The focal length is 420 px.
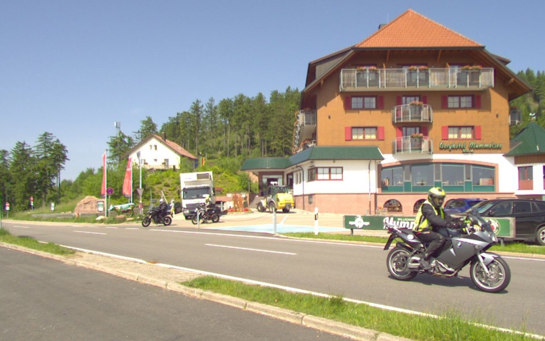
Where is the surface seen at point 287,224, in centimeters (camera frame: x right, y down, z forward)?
(103, 344, 2703)

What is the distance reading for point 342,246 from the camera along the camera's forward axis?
45.4ft

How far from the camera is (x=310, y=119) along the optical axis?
40592 mm

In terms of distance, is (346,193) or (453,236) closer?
(453,236)

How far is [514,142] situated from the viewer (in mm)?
39860

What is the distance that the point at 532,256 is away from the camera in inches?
412

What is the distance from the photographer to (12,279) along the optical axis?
26.7 feet

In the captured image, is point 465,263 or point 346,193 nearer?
point 465,263

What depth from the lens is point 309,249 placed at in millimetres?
12822

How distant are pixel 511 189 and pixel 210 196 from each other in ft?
91.6

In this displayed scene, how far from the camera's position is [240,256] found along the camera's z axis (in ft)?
36.1

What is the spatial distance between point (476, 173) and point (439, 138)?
8.34 meters

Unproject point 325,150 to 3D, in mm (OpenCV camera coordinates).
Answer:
(4854, -1815, 38008)

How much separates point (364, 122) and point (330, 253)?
29.8 meters

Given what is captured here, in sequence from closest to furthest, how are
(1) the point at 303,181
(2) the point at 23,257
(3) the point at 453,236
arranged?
(3) the point at 453,236 < (2) the point at 23,257 < (1) the point at 303,181

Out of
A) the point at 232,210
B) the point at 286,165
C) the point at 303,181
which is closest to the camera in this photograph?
the point at 232,210

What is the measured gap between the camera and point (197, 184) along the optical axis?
34473mm

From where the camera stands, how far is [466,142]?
1534 inches

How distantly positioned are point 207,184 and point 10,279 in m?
26.7

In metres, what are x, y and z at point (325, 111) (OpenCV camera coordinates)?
(5.10, -5.45, 39.77)

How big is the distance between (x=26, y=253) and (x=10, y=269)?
10.2ft

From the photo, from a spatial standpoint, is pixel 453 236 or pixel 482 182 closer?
pixel 453 236

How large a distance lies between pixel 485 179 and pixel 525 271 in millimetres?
34647
